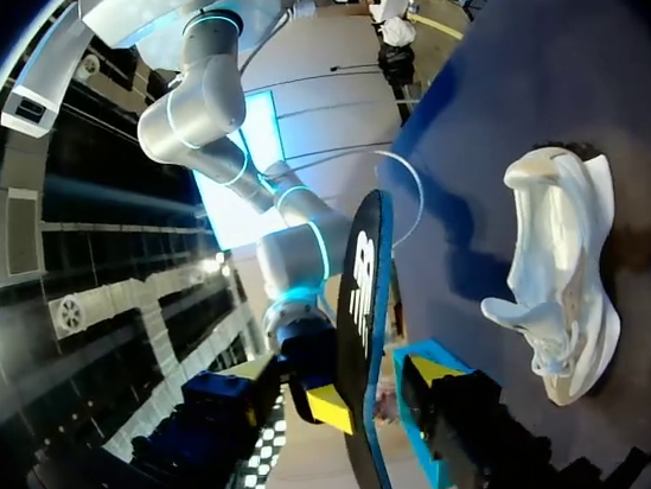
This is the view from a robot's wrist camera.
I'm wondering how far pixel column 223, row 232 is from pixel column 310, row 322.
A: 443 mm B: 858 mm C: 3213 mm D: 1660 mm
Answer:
D
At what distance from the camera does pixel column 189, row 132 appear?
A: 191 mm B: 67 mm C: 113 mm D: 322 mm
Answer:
D
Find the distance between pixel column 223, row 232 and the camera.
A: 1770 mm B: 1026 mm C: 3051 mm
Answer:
A
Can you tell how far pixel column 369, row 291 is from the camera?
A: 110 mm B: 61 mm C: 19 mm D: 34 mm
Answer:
A
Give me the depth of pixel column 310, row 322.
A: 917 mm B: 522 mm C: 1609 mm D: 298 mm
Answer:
D
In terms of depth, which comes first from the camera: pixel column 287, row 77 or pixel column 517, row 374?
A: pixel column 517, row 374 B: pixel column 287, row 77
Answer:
A
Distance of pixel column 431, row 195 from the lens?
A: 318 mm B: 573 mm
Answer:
B
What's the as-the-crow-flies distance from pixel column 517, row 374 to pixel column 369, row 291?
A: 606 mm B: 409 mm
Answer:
B
